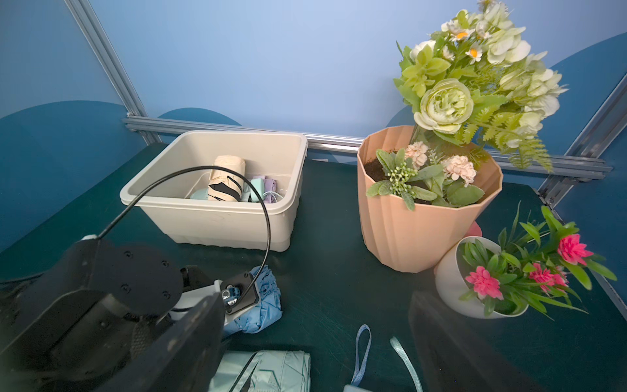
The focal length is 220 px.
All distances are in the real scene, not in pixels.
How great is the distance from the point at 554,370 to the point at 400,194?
0.305 m

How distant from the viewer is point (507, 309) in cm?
28.9

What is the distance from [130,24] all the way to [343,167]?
655 millimetres

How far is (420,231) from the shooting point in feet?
0.995

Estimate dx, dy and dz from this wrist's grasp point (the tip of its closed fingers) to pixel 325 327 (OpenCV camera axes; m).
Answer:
(0.019, 0.157, 0.251)

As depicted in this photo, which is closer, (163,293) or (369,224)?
(163,293)

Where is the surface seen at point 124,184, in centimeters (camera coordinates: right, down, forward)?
(-55.0, -0.7, 63.8)

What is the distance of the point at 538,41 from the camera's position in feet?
1.237

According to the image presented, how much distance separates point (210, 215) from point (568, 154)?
2.531 ft

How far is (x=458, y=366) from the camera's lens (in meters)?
0.068

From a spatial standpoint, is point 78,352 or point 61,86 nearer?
point 78,352

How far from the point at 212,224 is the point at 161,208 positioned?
0.085 meters

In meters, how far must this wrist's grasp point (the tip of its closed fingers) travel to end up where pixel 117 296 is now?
0.140

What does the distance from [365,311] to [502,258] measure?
20.5 centimetres

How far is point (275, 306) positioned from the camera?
0.329m

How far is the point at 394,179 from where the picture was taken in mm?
293

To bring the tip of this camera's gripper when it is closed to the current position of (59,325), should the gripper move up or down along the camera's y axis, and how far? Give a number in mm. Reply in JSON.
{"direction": "down", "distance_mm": 28}

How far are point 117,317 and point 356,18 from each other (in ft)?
1.706

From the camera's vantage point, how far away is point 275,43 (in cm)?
49.1

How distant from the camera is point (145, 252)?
0.594 feet

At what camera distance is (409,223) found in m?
0.299

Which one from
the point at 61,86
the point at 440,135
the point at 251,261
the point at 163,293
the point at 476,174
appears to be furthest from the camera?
the point at 61,86

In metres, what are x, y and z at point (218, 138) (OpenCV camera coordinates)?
(-0.216, -0.103, 0.504)

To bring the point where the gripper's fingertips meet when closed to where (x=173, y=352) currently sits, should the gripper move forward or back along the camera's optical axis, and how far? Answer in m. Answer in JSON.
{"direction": "back", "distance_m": 0.030}

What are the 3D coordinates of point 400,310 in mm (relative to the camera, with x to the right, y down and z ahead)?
(143, 189, 360)

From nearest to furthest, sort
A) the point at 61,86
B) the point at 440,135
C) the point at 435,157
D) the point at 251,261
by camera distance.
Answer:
the point at 440,135 → the point at 435,157 → the point at 251,261 → the point at 61,86

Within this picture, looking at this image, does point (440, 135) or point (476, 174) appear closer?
point (440, 135)
